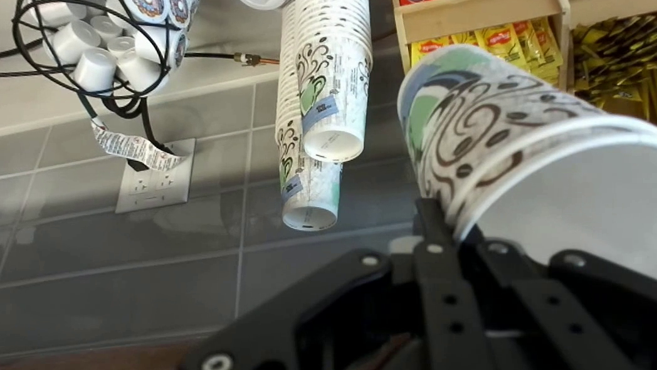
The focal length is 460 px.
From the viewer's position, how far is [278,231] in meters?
0.648

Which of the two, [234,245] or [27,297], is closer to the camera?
[234,245]

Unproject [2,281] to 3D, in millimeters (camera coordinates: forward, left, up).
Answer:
(731, 494, -146)

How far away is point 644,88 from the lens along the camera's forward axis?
49.6cm

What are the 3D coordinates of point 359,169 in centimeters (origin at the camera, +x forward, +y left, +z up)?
(65.9, -4.5, 2.2)

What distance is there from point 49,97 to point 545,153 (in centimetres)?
97.0

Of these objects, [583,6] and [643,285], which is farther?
[583,6]

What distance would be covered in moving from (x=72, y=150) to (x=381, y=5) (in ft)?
1.937

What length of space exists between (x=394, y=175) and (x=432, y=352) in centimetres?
56.5

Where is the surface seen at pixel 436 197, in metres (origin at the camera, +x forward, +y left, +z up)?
(0.162, -0.038, -0.004)

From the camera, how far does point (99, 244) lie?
28.24 inches

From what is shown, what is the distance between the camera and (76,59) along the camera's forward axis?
1.909ft

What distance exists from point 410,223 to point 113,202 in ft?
1.565

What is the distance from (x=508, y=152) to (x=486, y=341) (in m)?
0.071

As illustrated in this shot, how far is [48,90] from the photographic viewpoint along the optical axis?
88.9 cm

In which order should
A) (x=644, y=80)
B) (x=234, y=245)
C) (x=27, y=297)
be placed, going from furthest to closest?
(x=27, y=297) → (x=234, y=245) → (x=644, y=80)

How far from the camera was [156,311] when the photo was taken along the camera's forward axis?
0.636 meters

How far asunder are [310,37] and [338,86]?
73 millimetres

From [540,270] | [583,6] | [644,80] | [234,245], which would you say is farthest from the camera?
[234,245]

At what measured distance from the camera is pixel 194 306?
24.61 inches

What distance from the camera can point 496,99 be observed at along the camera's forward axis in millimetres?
162

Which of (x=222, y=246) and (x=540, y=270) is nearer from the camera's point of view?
(x=540, y=270)

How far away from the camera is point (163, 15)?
50.9 centimetres
